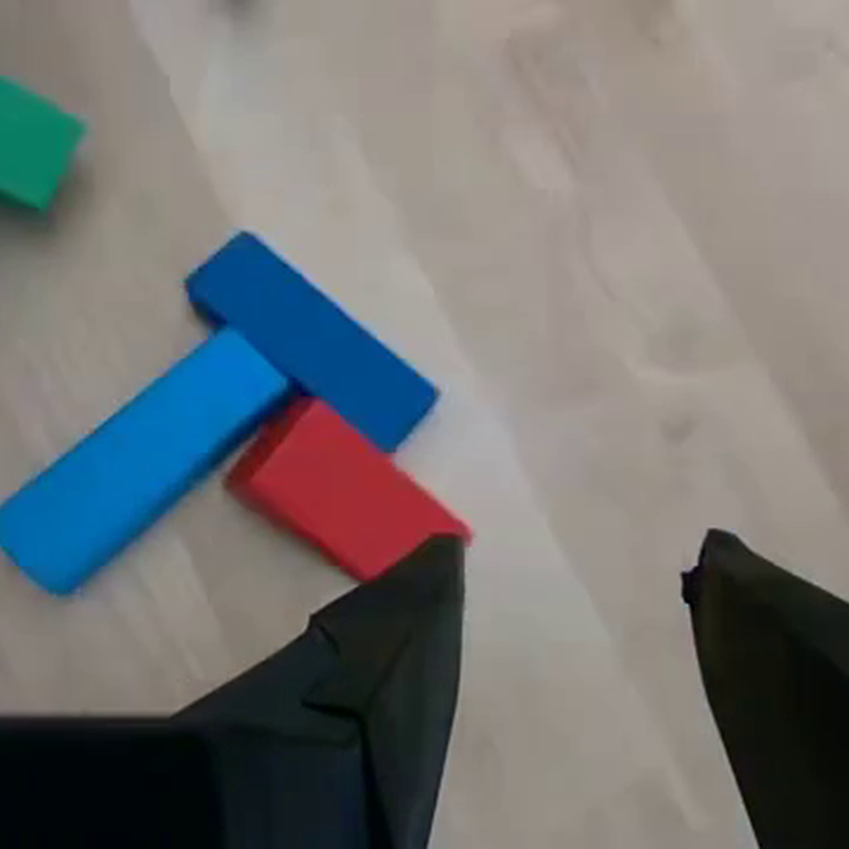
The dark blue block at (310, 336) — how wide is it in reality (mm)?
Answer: For the dark blue block at (310, 336), the width is 24 mm.
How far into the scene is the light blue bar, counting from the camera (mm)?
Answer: Seen from the camera, the light blue bar lies at a depth of 188 mm.
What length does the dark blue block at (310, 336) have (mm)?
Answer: The estimated length of the dark blue block at (310, 336) is 72 mm.
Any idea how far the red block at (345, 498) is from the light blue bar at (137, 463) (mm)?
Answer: The direct distance between the red block at (345, 498) and the light blue bar works out to 51 mm.
